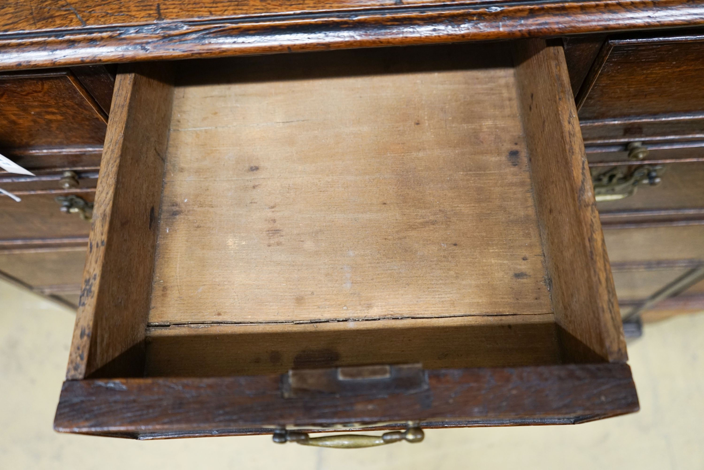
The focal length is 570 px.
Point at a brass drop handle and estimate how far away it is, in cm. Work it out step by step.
Location: (350, 438)
Endpoints: (274, 440), (424, 435)
Span in pixels = sqrt((424 - 274)^2 + (440 - 435)^2) = 150 px
Real span: about 10.5 cm
Distance from the camera = focal length * real span / span in pixels = 570 * 10.5 / 150 = 39.9 cm
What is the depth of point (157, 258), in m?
0.469
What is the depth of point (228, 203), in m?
0.483
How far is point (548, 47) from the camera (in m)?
0.441
